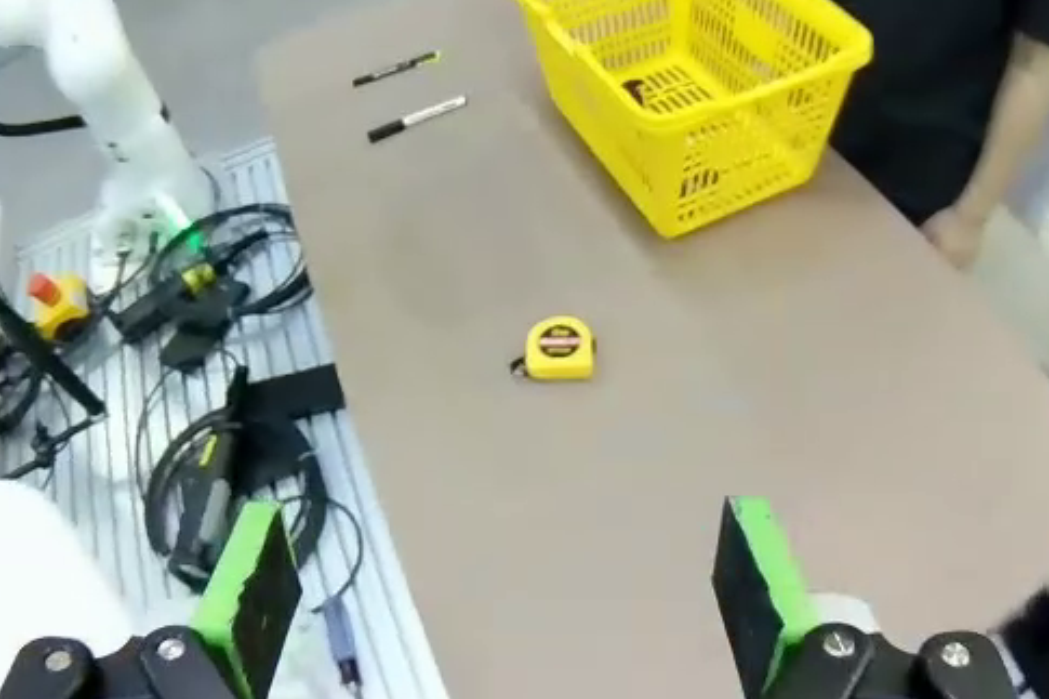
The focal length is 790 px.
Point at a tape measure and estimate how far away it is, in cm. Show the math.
Position in the image: (556, 351)
Endpoints: (524, 349), (593, 349)
Size in the image = 593 - 524 = 69 px
Physical size ≈ 6.2 cm
Distance from the camera = focal length · physical size / size in the image = 790 · 6.2 / 69 = 71.0 cm
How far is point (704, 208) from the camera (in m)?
0.756
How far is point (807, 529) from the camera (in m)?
0.571
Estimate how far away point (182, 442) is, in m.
0.874
